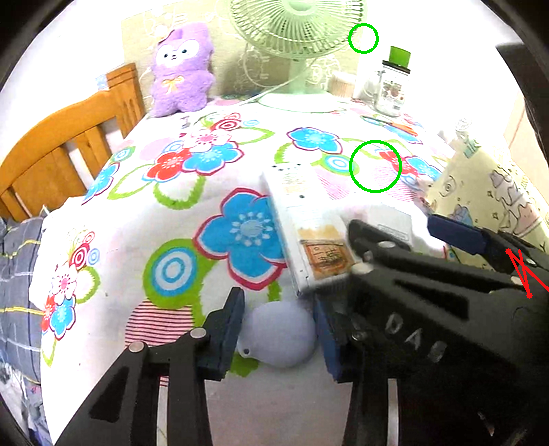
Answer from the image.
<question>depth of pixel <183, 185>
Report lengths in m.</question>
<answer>~0.193 m.</answer>
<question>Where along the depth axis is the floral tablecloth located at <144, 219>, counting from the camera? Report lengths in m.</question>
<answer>~0.163 m.</answer>
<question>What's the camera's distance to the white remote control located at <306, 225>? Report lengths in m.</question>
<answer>~0.138 m.</answer>
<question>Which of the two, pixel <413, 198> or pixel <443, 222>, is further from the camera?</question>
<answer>Pixel <413, 198>.</answer>
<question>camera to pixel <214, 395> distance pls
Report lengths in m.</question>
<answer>~0.090 m.</answer>
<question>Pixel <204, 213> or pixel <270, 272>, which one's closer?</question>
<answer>Pixel <270, 272>.</answer>
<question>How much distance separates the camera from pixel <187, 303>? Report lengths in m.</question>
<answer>~0.122 m.</answer>
